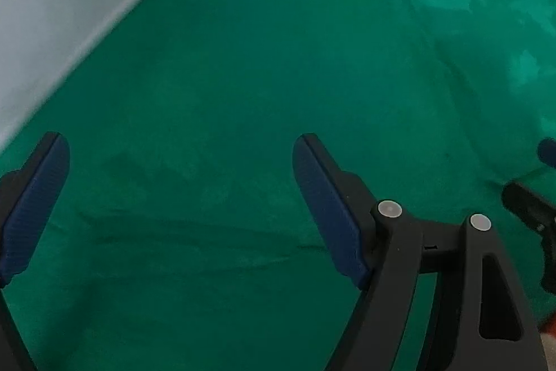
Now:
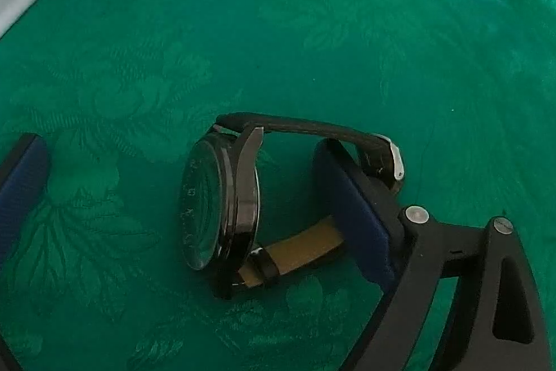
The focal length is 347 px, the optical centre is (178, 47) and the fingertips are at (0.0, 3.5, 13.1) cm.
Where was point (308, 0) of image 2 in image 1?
[313, 24]
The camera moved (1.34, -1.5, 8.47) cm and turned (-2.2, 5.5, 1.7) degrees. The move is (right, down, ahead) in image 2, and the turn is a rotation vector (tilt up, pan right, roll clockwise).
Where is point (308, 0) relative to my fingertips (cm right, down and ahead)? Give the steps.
In image 1: (313, 24)
Lens distortion: too large to triangulate
Depth ≈ 15.3 cm
Right of the camera ≈ 6.1 cm
Down from the camera ≈ -2.2 cm
Offset = (right, down, depth) − fingertips = (6.1, -2.2, 15.3) − (0.0, 3.5, 13.1) = (6.1, -5.7, 2.2) cm
Would the fingertips close on that exact spot? no
